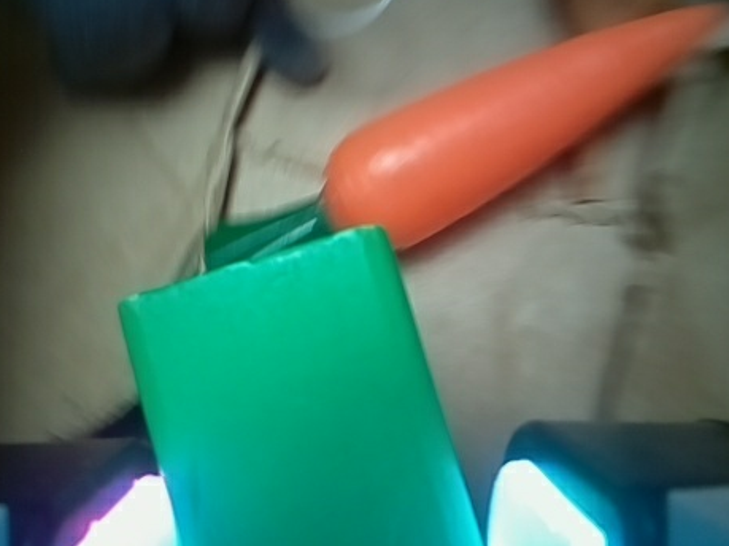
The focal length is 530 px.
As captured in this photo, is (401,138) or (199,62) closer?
(401,138)

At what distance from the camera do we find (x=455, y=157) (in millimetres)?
117

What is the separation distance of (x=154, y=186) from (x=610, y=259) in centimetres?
12.3

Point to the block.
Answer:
(307, 457)

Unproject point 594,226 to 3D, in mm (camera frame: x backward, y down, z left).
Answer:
(-139, -12, -59)

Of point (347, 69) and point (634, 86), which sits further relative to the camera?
point (347, 69)

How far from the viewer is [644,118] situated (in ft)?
0.446

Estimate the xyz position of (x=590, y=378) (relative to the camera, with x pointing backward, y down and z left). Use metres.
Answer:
(-0.135, 0.027, -0.057)

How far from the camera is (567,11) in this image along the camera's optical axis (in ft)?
0.439

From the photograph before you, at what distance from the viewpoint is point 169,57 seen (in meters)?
0.146

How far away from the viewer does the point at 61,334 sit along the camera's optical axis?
0.455 feet

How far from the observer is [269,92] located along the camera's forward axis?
0.145m

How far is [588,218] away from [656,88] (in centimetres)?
3.7

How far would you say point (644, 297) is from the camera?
13.5 cm

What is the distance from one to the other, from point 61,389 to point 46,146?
7.1cm

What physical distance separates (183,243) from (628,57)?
11.6cm

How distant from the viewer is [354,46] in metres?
0.146
